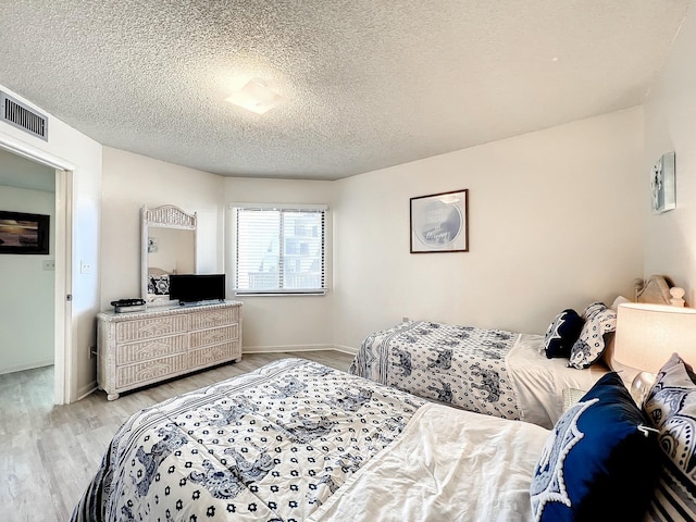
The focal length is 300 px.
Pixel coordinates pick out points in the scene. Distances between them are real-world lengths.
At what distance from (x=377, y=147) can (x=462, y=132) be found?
0.84 m

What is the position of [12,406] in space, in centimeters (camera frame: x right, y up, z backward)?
(-293, -127, -266)

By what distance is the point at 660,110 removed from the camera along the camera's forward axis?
2023 millimetres

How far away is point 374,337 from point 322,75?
206cm

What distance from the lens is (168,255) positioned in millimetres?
3627

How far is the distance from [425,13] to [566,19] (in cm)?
71

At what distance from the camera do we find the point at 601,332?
1916mm

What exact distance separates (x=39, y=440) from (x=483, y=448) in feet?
9.59

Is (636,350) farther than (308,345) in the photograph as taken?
No

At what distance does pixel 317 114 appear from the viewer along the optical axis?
2.48 meters

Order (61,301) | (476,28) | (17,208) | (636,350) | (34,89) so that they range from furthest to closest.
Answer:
(17,208) > (61,301) > (34,89) > (476,28) > (636,350)

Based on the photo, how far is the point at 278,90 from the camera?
2.12 meters

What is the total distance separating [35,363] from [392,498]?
4.85 m

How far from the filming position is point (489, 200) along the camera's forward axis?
3145 millimetres

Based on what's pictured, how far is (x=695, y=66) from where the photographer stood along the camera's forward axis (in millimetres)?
1494

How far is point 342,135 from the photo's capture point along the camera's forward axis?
289 cm

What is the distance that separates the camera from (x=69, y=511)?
5.16ft

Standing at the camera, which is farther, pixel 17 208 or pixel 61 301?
pixel 17 208

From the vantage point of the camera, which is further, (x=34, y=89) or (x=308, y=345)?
(x=308, y=345)

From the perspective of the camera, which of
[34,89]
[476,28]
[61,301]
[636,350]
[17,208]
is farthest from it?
[17,208]

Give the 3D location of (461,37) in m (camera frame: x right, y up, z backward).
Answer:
(0.60, 1.18, -1.61)

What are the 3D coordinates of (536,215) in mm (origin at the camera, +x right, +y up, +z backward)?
(1789, 428, -2887)

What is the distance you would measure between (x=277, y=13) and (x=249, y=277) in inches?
132
